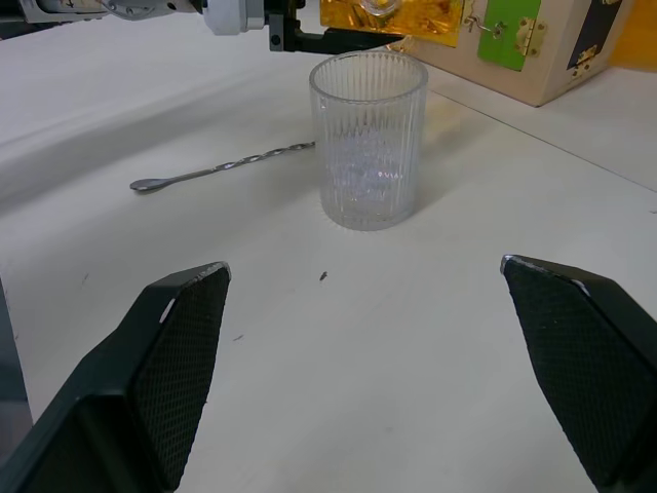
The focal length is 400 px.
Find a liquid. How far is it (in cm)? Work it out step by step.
Position in the image: (429, 20)
Endpoints: (321, 23), (459, 23)
Apparent size = 459 - 321 = 138 px
Actual size ≈ 8.9 cm
Distance = focal length · actual size / apparent size = 400 · 8.9 / 138 = 25.8 cm
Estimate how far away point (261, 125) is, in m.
0.37
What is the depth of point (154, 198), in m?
0.31
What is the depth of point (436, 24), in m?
0.25
